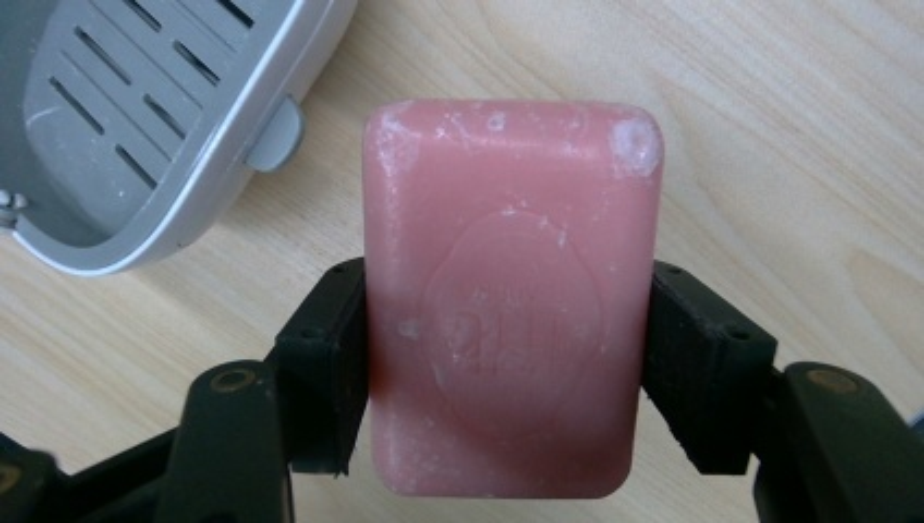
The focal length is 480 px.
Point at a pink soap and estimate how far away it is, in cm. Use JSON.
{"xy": [511, 186], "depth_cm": 7.7}
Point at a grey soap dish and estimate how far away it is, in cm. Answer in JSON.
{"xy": [155, 86], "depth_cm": 12.4}
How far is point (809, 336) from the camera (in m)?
0.16
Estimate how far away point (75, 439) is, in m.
0.19
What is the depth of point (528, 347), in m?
0.08
